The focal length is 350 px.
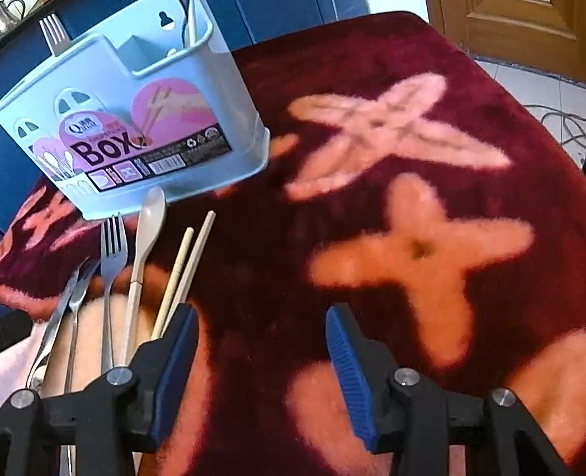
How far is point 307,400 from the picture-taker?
5.05 inches

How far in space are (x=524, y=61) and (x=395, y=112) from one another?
137.7cm

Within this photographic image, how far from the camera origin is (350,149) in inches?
8.73

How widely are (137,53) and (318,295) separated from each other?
0.674 ft

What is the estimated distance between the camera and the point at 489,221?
152 millimetres

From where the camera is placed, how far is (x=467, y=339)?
0.12 meters

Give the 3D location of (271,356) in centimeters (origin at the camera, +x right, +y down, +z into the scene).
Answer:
(-0.9, 5.2, 14.5)

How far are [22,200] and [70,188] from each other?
18.89 inches

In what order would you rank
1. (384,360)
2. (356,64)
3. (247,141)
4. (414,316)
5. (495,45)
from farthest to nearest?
(495,45), (356,64), (247,141), (414,316), (384,360)

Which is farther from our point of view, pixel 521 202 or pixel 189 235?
pixel 189 235

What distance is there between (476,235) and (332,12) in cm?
130.7

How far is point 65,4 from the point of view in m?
0.46

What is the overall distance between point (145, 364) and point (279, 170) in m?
0.17

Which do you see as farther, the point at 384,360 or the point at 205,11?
the point at 205,11

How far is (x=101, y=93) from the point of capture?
174 millimetres

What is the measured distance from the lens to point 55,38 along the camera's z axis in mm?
179

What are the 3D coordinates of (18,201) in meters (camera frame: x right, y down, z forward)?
(-0.567, -0.071, 0.544)

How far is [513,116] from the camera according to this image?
0.20m

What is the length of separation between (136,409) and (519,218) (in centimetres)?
17.7

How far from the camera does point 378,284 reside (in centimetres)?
15.1

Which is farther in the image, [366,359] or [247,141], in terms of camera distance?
[247,141]

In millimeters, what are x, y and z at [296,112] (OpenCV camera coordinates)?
(4, -105, 274)

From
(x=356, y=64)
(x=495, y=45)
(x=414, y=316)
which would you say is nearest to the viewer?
(x=414, y=316)
